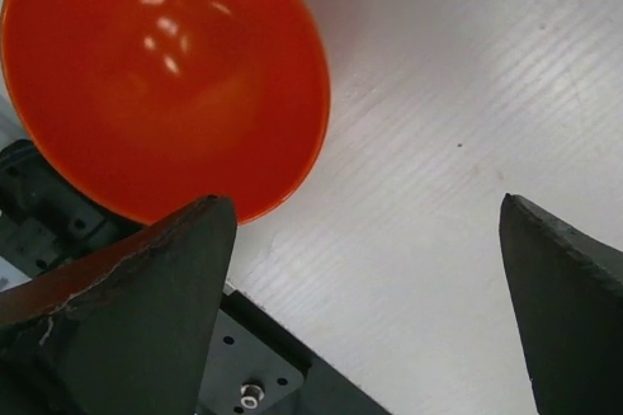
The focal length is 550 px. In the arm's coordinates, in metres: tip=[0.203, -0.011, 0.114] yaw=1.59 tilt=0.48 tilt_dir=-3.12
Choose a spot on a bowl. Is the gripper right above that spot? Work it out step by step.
Bowl: pixel (164, 59)
Going straight down, the gripper lands at: (374, 78)
Gap right in the picture ≈ -0.085 m
Gap up in the picture ≈ 0.015 m
Picture right, in the arm's axes = (cos(yaw), sin(yaw)) = (cos(1.59), sin(1.59)) = (-0.019, 1.000)
Picture up, in the arm's axes = (-sin(yaw), cos(yaw)) = (-1.000, -0.019)
Move = gap right × picture right + gap up × picture up = -0.085 × (-0.019, 1.000) + 0.015 × (-1.000, -0.019) = (-0.013, -0.085) m
New position = tip + move = (0.203, -0.011) + (-0.013, -0.085) = (0.190, -0.096) m
Length of the move = √((-0.013)² + (-0.085)²) = 0.086 m
Lined up (within 0.02 m)? 0.086 ≥ 0.02, so no
